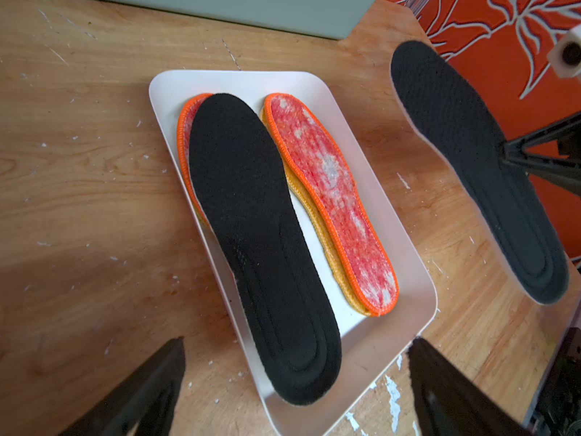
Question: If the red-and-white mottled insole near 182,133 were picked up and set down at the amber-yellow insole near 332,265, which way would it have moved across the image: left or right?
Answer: right

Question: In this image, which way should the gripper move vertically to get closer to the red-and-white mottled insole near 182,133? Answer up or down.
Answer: up

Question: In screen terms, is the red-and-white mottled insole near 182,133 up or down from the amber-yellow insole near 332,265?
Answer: up

